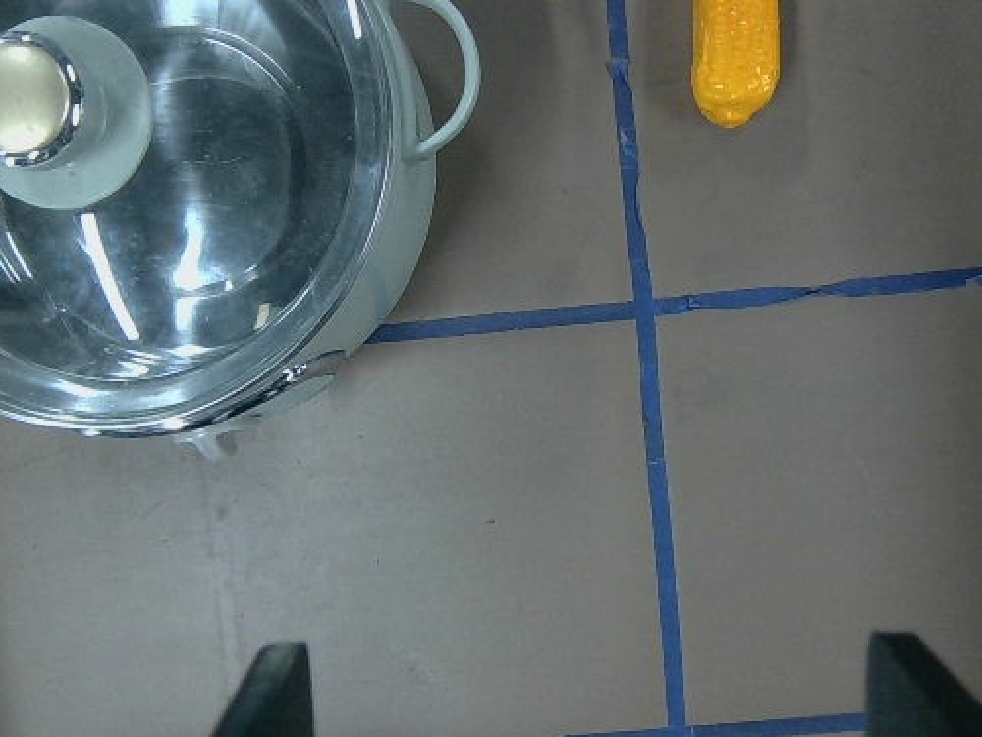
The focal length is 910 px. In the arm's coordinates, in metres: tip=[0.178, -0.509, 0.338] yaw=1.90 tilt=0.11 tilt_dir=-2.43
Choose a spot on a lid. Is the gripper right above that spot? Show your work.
Lid: pixel (138, 124)
Spot straight below the gripper: (566, 442)
Error right in the image ≈ -0.156 m
Error up in the image ≈ 0.138 m
Image right, in the arm's axes = (cos(yaw), sin(yaw)) = (cos(1.90), sin(1.90)) = (-0.323, 0.946)
Image up, in the arm's axes = (-sin(yaw), cos(yaw)) = (-0.946, -0.323)
Move = error right · image right + error up · image up = -0.156 · (-0.323, 0.946) + 0.138 · (-0.946, -0.323) = (-0.080, -0.192) m
Goal = tip + move = (0.178, -0.509) + (-0.080, -0.192) = (0.098, -0.701) m
Distance to move = √((-0.080)² + (-0.192)²) = 0.208 m
Lined up (within 0.02 m)? 0.208 ≥ 0.02, so no
